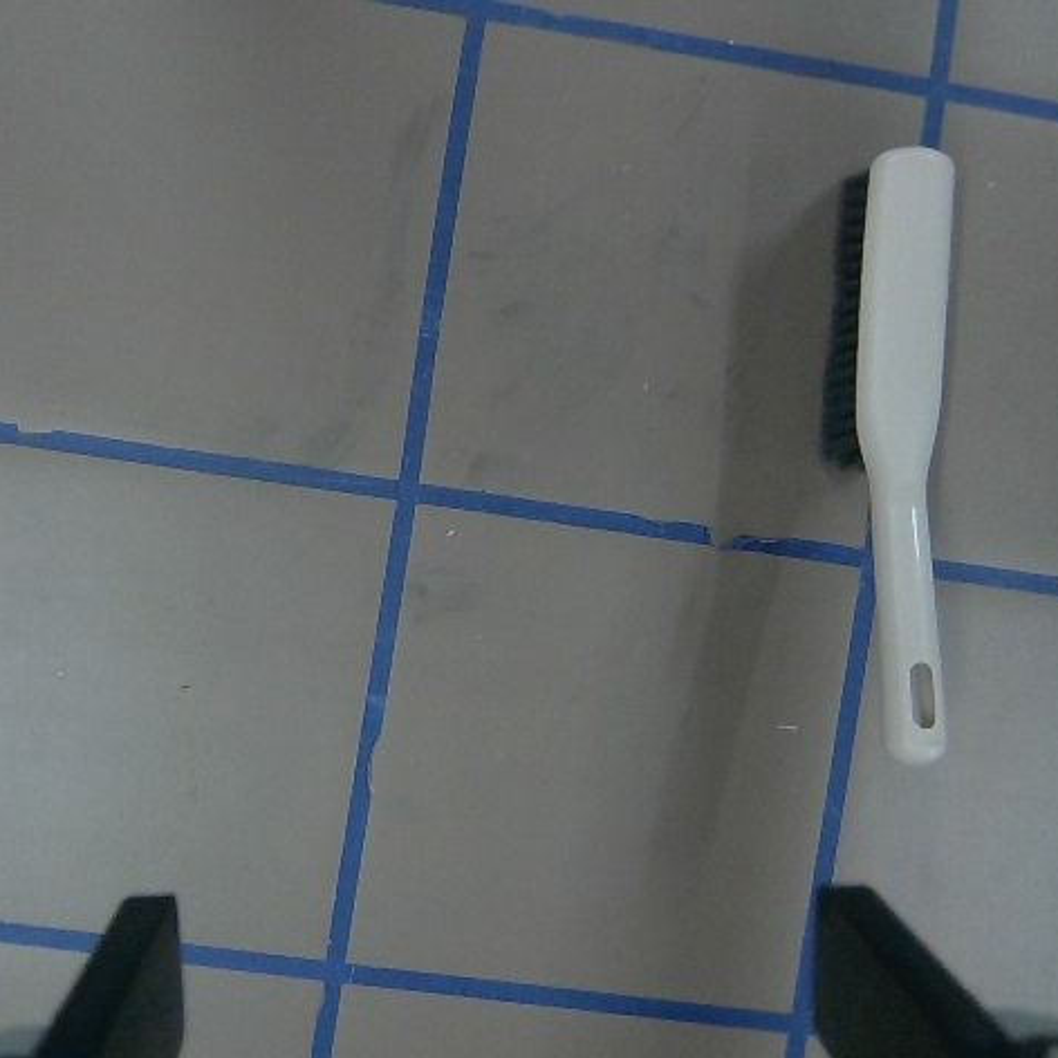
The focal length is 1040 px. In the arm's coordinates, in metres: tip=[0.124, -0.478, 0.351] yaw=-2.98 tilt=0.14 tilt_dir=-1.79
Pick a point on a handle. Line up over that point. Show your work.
Handle: pixel (911, 666)
Spot straight below the gripper: (405, 684)
Offset right in the image ≈ 0.218 m
Offset up in the image ≈ 0.009 m
Image right, in the arm's axes = (cos(yaw), sin(yaw)) = (cos(-2.98), sin(-2.98)) = (-0.987, -0.161)
Image up, in the arm's axes = (-sin(yaw), cos(yaw)) = (0.161, -0.987)
Move = offset right × image right + offset up × image up = 0.218 × (-0.987, -0.161) + 0.009 × (0.161, -0.987) = (-0.214, -0.044) m
New position = tip + move = (0.124, -0.478) + (-0.214, -0.044) = (-0.090, -0.522) m
Length of the move = √((-0.214)² + (-0.044)²) = 0.218 m
Already lined up (within 0.02 m)? 0.218 ≥ 0.02, so no
